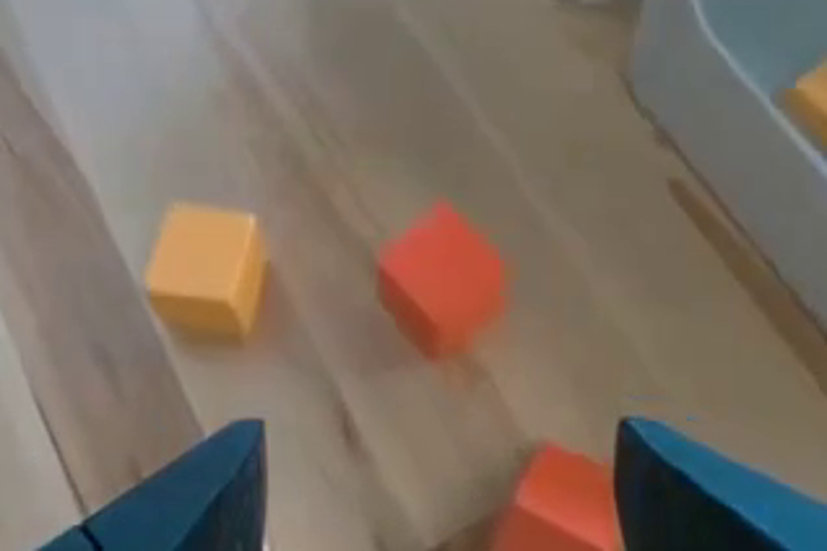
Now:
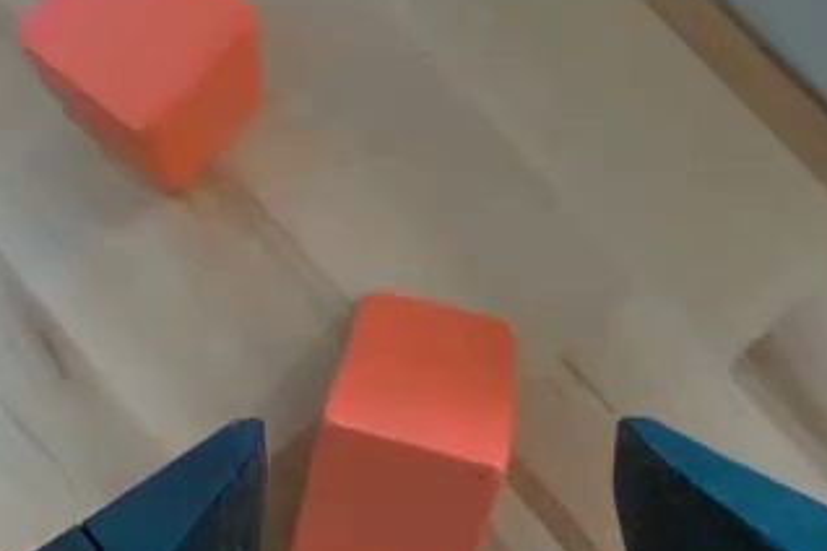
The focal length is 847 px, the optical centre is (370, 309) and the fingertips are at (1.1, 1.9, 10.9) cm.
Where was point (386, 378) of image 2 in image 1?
[547, 489]
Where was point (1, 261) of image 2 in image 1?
[330, 380]
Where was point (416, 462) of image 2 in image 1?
[560, 538]
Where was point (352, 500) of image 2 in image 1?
out of view
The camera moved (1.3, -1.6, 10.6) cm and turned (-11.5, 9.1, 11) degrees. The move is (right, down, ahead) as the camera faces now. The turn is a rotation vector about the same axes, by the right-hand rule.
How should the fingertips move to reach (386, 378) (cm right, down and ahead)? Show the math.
Same point in image 1: (547, 489)
Lens distortion: small
With the camera's turn undone = (547, 489) rotated by (11.5, -9.1, -11) degrees = (422, 292)
Shift in y = 292 − 378 = -86 px
Pixels from centre = 292 − 309 = -17 px
Depth = (focal length × move down − pixels from centre × move ahead) ÷ shift = (847 × (-1.6) − (-17) × 10.6) ÷ (-86) = (-1355.2 − (-180.2)) ÷ (-86) = -1175 ÷ (-86) = 13.7 cm
Right of the camera = (x − centre x) × depth ÷ focal length = (386 − 370) × 13.7 ÷ 847 = 0.3 cm
Down from the camera = (y − centre y) × depth ÷ focal length = (378 − 309) × 13.7 ÷ 847 = 1.1 cm
Offset = (right, down, depth) − fingertips = (0.3, 1.1, 13.7) − (1.1, 1.9, 10.9) = (-0.8, -0.8, 2.8) cm
Between the fingers? no
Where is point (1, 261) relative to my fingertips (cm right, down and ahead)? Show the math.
Same point in image 1: (330, 380)
Lens distortion: small
With the camera's turn undone = (330, 380) rotated by (11.5, -9.1, -11) degrees = (191, 229)
Shift in x = 191 − 1 = 190 px
Pixels from centre = 191 − 370 = -179 px
Depth = (focal length × move right − pixels from centre × move ahead) ÷ shift = (847 × 1.3 − (-179) × 10.6) ÷ 190 = (1101.1 − (-1897.4)) ÷ 190 = 2998.5 ÷ 190 = 15.8 cm
Right of the camera = (x − centre x) × depth ÷ focal length = (1 − 370) × 15.8 ÷ 847 = -6.9 cm
Down from the camera = (y − centre y) × depth ÷ focal length = (261 − 309) × 15.8 ÷ 847 = -0.9 cm
Offset = (right, down, depth) − fingertips = (-6.9, -0.9, 15.8) − (1.1, 1.9, 10.9) = (-8.0, -2.8, 4.9) cm
Between the fingers? no
